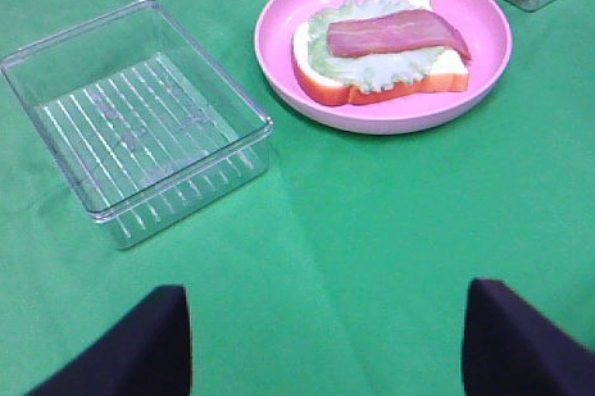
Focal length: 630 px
Fingertips to the sandwich located at (375, 48), what's the distance (centimeters)? Round it. 41 centimeters
The bacon located at (412, 28) sideways from the fingers: how far (centimeters)? Round it. Right by 8 centimeters
Along the approach direction, how far is the bacon located at (412, 28) past the fingertips (centimeters)? Round it. 42 centimeters
